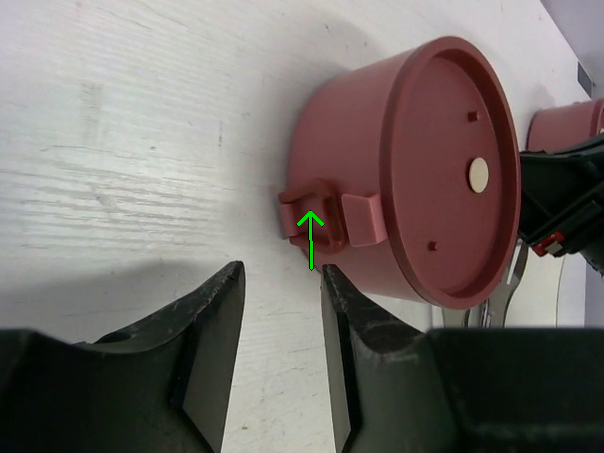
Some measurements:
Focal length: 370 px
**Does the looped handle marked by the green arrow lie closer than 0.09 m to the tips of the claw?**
yep

